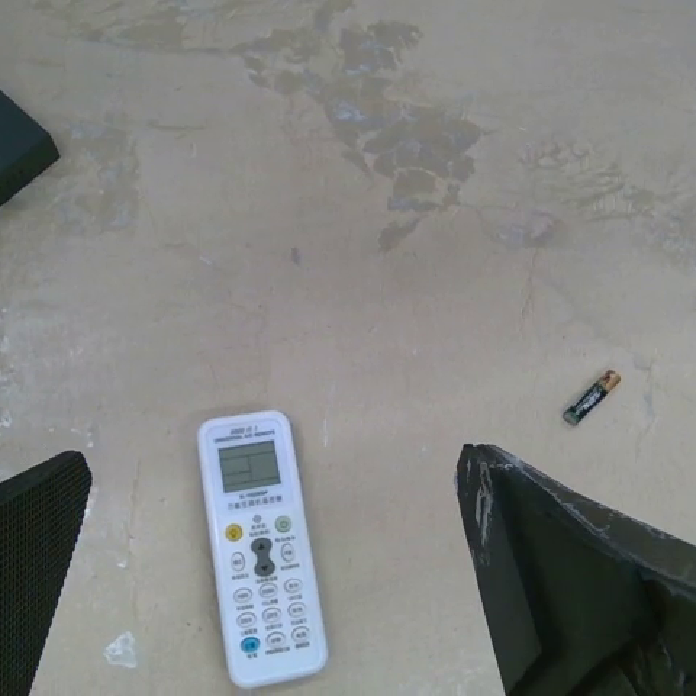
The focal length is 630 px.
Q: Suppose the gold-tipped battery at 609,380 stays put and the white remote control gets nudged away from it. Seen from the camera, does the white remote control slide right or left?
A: left
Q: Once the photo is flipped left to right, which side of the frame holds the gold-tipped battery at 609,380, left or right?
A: left
